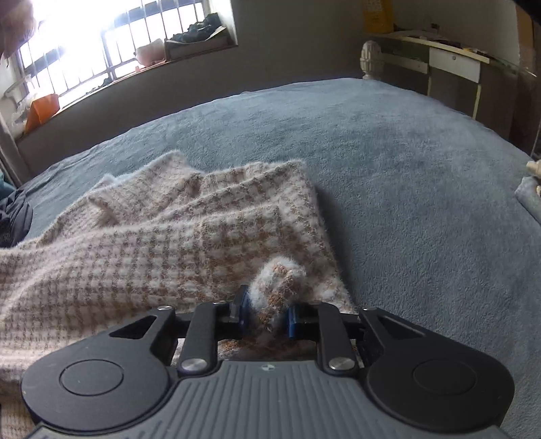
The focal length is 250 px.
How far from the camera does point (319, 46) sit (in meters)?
1.066

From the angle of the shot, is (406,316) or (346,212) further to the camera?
(346,212)

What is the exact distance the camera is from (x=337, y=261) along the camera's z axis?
0.190 metres

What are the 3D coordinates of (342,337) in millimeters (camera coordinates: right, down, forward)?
(22, 32, 70)

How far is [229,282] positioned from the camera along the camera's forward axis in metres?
0.154

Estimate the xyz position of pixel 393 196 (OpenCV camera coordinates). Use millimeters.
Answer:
(127, -35, 233)

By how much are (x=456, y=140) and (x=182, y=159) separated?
440mm

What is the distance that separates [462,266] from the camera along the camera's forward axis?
16.1 cm

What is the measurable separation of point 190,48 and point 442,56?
123.2 centimetres

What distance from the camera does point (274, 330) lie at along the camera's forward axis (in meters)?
0.105

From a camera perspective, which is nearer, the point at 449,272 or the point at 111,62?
the point at 449,272

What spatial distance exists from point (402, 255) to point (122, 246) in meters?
0.222

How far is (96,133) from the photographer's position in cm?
102.4

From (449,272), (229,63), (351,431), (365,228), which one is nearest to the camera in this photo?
(351,431)

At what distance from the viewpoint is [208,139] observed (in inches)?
15.39

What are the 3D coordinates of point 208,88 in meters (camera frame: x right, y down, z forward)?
(-0.306, -0.726, 1.110)

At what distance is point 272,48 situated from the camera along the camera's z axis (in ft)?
3.441

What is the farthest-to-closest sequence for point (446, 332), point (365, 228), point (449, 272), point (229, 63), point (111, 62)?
point (111, 62) → point (229, 63) → point (365, 228) → point (449, 272) → point (446, 332)

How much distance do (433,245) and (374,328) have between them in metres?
0.156

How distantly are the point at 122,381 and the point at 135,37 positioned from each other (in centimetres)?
209.6

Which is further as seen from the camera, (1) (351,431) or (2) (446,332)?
(2) (446,332)

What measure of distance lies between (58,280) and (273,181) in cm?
20.9

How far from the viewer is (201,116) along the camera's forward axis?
0.509 metres
